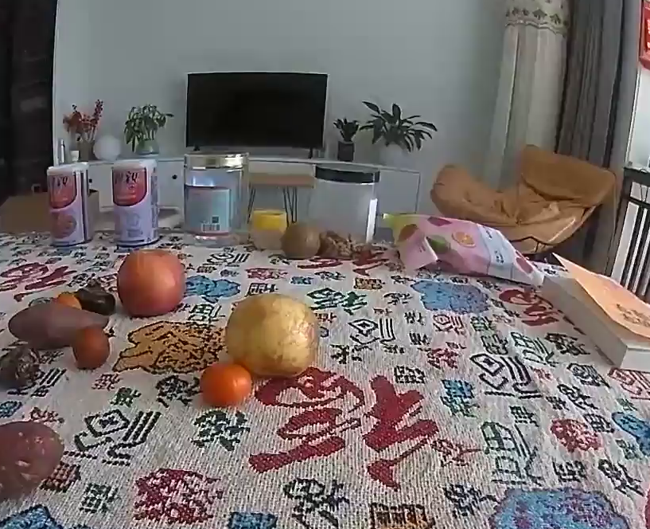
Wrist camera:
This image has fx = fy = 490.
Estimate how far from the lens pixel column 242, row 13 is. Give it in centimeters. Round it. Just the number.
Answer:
284
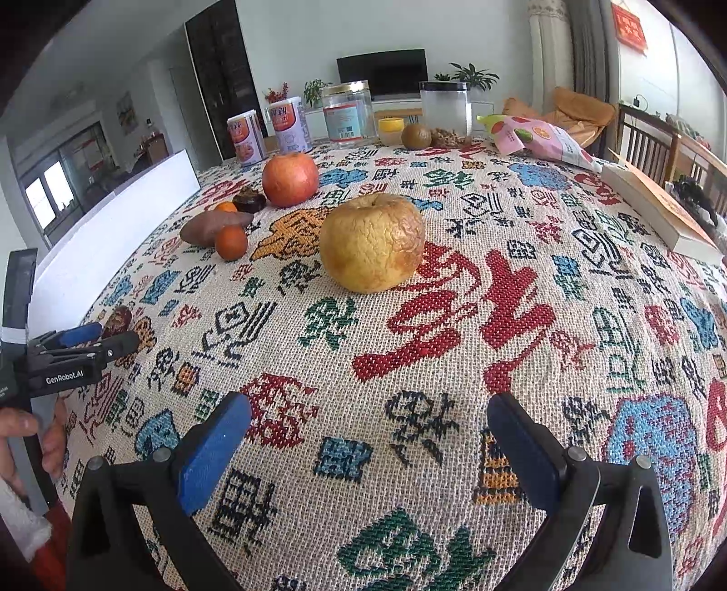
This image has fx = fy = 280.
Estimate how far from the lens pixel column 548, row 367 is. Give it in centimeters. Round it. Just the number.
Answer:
12
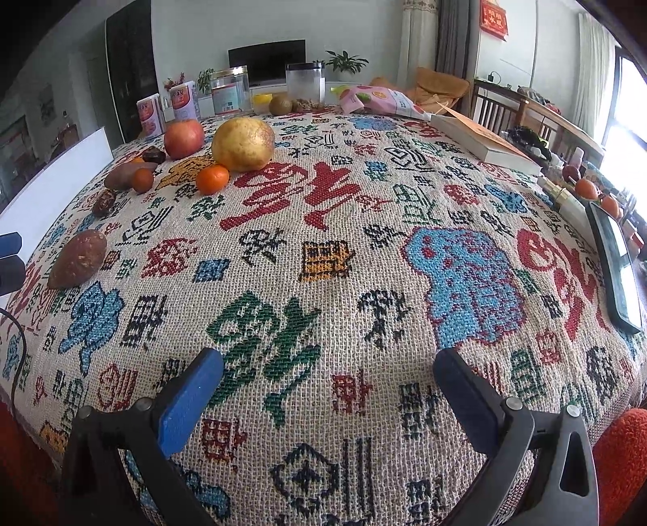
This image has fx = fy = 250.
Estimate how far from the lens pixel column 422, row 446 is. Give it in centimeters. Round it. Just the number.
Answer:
8
